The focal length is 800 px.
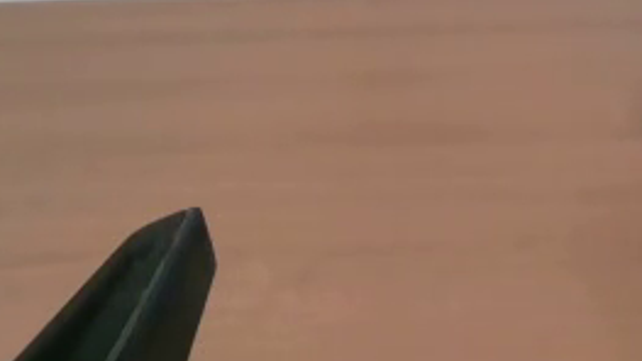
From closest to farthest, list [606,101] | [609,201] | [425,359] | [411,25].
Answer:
[425,359] < [609,201] < [606,101] < [411,25]

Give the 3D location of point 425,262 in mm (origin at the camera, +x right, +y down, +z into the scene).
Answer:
(66, 50, 485)

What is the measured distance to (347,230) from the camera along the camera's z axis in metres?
0.525

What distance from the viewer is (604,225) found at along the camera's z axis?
0.495 m

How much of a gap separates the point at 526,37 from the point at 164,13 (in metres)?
0.383

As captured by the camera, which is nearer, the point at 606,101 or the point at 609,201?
the point at 609,201

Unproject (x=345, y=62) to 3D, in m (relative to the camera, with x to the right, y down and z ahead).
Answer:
(0.026, -0.106, 0.747)

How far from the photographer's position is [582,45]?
73.4cm

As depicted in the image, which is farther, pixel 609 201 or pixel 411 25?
pixel 411 25

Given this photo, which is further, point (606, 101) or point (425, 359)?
point (606, 101)

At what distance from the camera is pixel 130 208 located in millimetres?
575

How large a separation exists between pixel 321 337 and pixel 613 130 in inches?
11.83

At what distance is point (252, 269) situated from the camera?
501 mm

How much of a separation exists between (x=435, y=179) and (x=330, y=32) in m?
0.289

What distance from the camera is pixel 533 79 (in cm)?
68.4

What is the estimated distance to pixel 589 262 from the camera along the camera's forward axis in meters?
0.466

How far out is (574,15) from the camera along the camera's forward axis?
0.792 m

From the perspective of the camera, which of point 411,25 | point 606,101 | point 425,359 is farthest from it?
point 411,25

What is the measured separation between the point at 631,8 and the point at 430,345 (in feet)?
1.732

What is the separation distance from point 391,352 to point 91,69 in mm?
478

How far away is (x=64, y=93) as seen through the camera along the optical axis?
746 mm

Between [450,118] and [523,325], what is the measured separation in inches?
9.75

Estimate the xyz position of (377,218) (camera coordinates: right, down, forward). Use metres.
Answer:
(0.039, 0.026, 0.532)
